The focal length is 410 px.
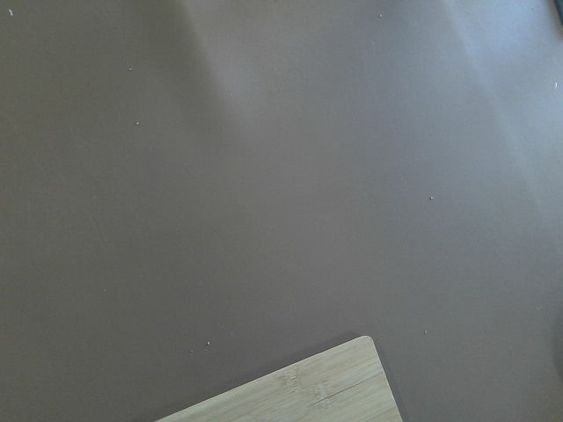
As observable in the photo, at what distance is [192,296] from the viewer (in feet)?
1.18

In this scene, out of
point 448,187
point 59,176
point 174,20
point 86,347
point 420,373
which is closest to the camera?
point 86,347

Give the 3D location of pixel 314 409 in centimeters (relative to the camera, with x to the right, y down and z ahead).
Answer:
(2.8, 16.6, 34.6)

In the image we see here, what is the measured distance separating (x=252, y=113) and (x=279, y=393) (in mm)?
268

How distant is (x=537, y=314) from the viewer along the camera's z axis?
0.45 meters

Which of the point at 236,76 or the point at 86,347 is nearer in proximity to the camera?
the point at 86,347

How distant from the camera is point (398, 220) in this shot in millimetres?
435

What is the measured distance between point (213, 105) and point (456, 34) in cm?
34.2

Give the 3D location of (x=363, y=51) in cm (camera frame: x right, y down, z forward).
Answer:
(9.7, -19.2, 48.4)

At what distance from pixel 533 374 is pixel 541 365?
15 mm

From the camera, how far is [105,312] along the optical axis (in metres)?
0.34

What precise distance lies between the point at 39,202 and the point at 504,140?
0.51 metres

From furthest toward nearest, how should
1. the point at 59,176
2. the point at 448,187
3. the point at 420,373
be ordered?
the point at 448,187 → the point at 420,373 → the point at 59,176

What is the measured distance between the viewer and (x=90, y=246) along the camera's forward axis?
349 mm

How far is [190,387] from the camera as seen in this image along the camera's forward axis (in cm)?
34.0

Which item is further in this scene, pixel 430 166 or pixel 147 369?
pixel 430 166

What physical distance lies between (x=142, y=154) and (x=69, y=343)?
0.17 meters

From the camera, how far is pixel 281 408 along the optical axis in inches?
13.38

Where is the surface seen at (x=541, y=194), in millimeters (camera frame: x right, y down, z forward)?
(316, -23, 497)

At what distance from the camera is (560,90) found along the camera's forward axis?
1.830 ft

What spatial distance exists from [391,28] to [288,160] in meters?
0.23

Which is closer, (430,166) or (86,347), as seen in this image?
(86,347)

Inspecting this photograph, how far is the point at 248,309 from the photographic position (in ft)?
1.21
